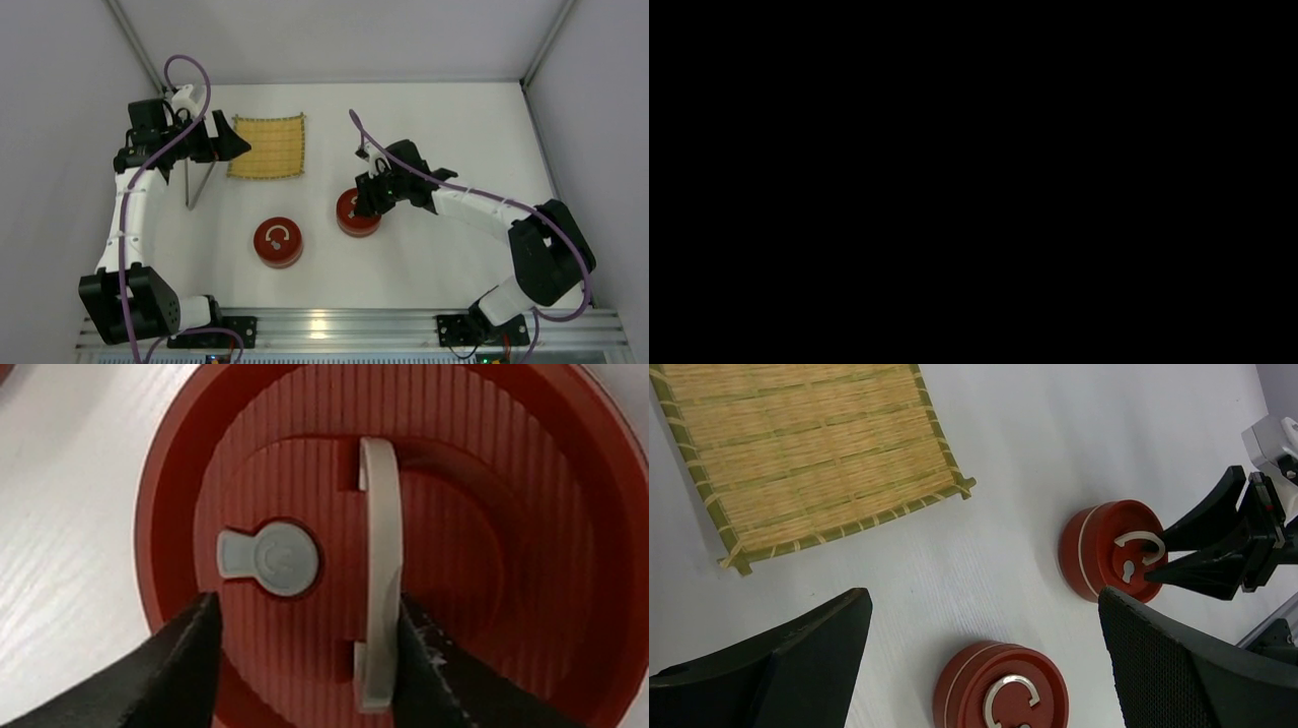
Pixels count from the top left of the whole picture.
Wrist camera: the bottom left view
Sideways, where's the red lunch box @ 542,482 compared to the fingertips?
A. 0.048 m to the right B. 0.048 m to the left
A.

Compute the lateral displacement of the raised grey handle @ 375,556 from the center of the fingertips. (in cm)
1.4 cm to the right

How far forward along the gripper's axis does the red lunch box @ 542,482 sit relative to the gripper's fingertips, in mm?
15 mm

